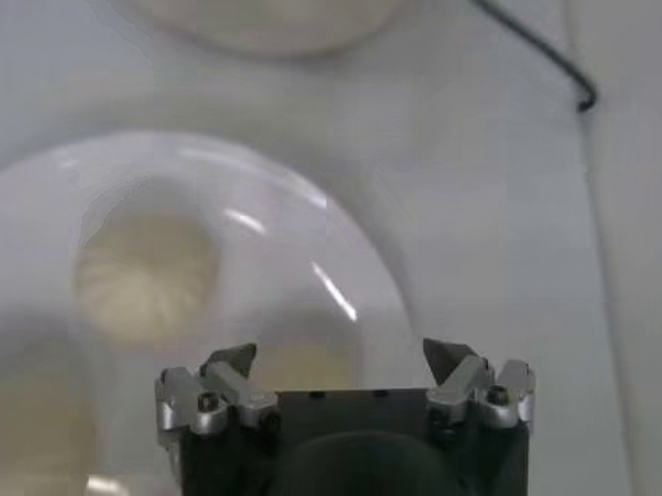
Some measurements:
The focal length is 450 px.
Who's closer to the camera, the spot at pixel (631,104) or the spot at pixel (59,124)?
Closer: the spot at pixel (59,124)
Who's closer to the camera, the spot at pixel (341,445) or the spot at pixel (638,101)?
Closer: the spot at pixel (341,445)
Who's closer to the camera, the spot at pixel (246,475) or the spot at pixel (204,206)?
Closer: the spot at pixel (246,475)
Estimate, in the real 3D scene, the distance from the spot at pixel (631,104) to the spot at pixel (59,124). Report lengths in centimetres.
About 44.2 cm apart.
Tell me the distance from the viewpoint to the spot at pixel (134,228). Report lengths in centimetres.
About 28.3 cm.
what's the real distance the spot at pixel (638,101) to the spot at pixel (341,445)
Report lengths in centimetres.
My estimate is 38.7 cm.
How far is the spot at pixel (246,475) from the spot at pixel (204,206) in centimetres?
Estimated: 20.9 cm.
